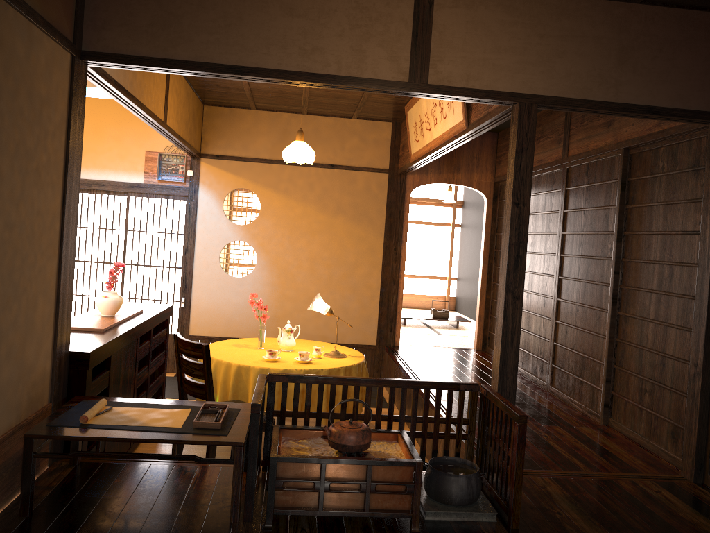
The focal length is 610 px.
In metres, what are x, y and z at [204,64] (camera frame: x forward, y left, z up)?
(3.10, 0.76, 0.93)

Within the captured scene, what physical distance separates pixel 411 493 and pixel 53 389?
1.79 metres

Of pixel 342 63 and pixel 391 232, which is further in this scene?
pixel 391 232

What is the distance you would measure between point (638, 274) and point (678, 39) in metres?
1.59

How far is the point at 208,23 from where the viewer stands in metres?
3.11

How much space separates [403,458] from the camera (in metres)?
2.74

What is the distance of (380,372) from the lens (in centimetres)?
717

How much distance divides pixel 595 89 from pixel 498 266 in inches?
155

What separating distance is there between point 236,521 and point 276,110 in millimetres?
5157

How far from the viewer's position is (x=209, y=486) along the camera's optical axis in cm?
291

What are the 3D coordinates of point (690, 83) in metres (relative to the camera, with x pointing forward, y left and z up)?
(3.37, -1.84, 0.90)

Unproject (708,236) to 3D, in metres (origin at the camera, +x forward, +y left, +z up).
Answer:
(3.42, -1.97, 0.07)

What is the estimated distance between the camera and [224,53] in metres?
3.12

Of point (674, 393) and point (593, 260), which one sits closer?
point (674, 393)

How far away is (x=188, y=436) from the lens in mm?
2580

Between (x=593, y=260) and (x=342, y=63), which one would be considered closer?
(x=342, y=63)

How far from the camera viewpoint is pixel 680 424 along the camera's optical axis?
12.0ft

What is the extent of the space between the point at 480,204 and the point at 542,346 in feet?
16.6

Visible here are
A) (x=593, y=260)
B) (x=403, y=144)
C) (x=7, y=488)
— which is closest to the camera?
(x=7, y=488)

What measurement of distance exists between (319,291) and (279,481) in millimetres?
4576

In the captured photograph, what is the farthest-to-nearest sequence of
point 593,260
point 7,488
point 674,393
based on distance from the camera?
point 593,260, point 674,393, point 7,488

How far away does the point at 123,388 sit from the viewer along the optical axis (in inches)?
157

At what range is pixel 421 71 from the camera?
3214mm
